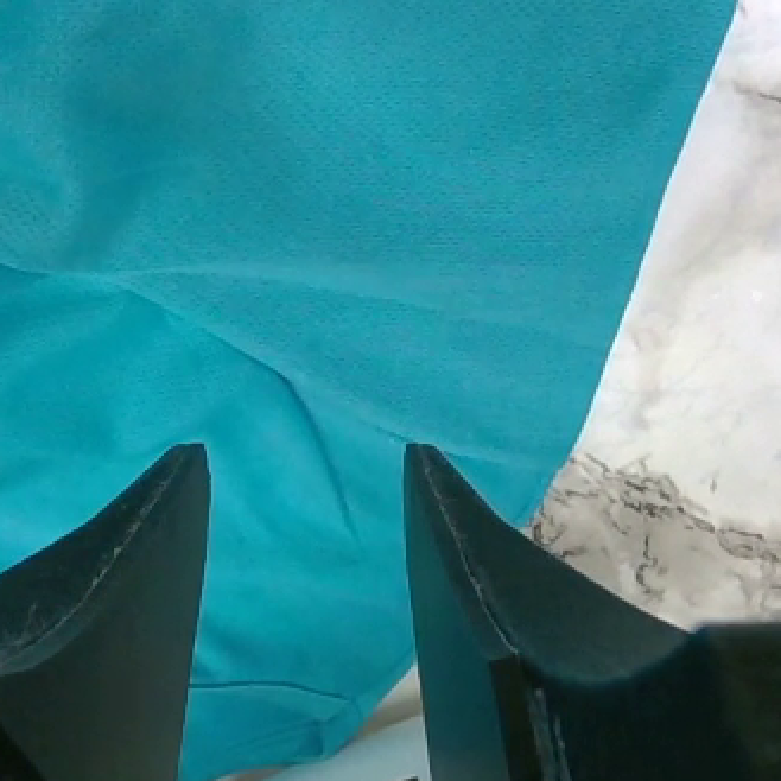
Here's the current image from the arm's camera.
Q: Along the approach direction, how far is the fabric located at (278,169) past the fingertips?
A: 2.6 inches
Q: State the lateral offset of the fabric with respect to the gripper tips.
A: Left by 0.2 inches
